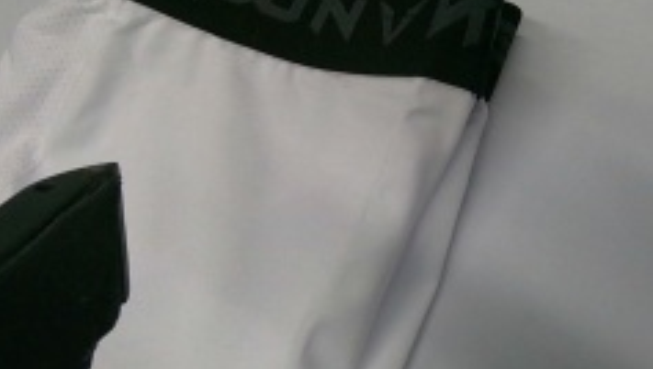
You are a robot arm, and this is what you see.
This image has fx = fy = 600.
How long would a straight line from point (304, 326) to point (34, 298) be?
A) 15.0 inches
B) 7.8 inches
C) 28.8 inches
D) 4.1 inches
D
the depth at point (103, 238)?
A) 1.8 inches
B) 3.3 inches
B
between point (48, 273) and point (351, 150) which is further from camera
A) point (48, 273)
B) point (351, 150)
B
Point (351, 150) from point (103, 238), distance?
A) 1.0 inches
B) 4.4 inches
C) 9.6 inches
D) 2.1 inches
B
